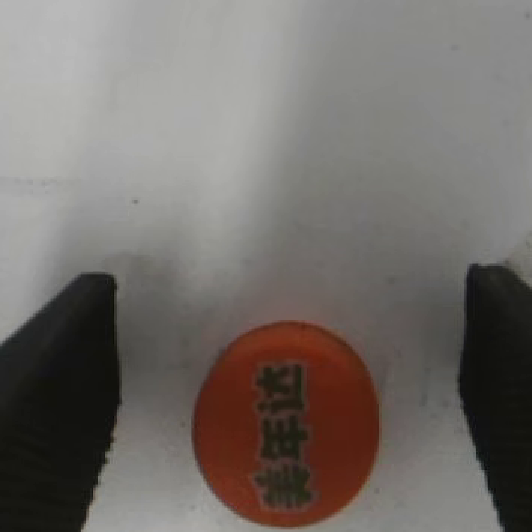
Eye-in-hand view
gap fingertips the orange cap at [286, 444] = 2 cm.
